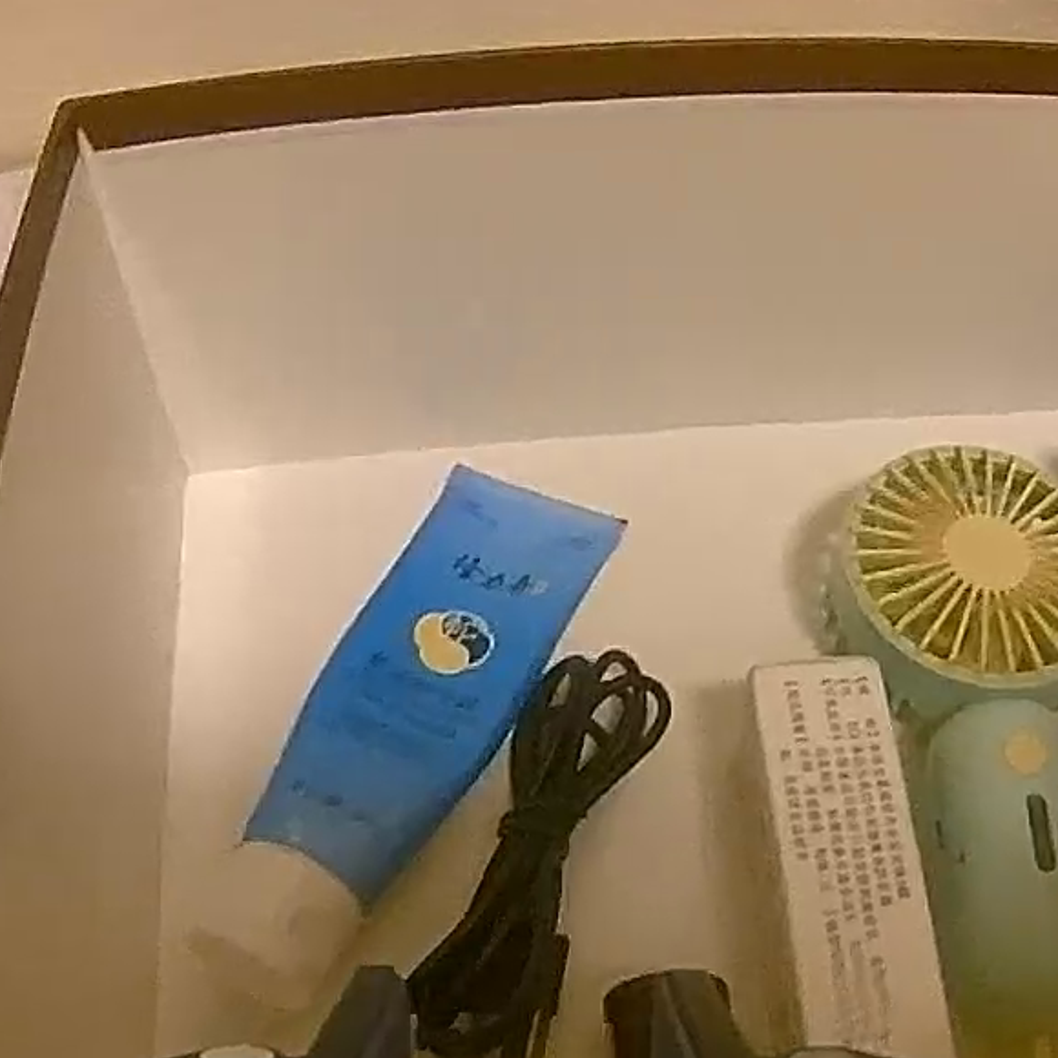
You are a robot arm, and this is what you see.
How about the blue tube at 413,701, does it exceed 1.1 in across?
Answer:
yep
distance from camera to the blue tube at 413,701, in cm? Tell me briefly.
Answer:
Looking through the camera, the blue tube at 413,701 is about 28.8 cm away.
